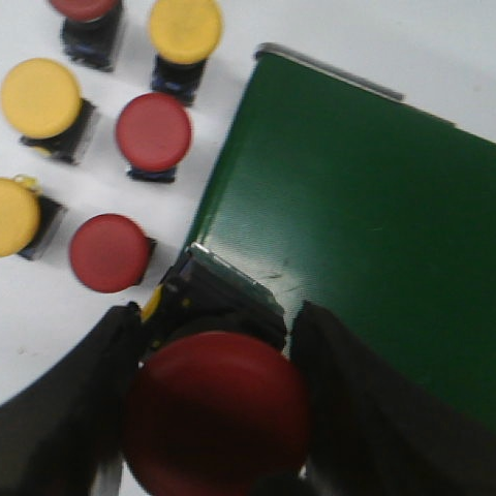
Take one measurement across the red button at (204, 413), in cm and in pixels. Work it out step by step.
Physical span ≈ 3.5 cm
Opposite edges: (127, 413), (307, 413)
Apparent span = 307 − 127 = 180 px
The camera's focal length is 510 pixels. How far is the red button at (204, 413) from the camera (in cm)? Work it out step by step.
Depth = focal length × physical span ÷ apparent span = 510 × 3.5 ÷ 180 = 9.9 cm
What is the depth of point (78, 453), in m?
0.076
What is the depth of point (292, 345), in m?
0.130
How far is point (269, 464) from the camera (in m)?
0.097
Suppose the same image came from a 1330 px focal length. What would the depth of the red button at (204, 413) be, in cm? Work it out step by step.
Depth = focal length × physical span ÷ apparent span = 1330 × 3.5 ÷ 180 = 25.9 cm
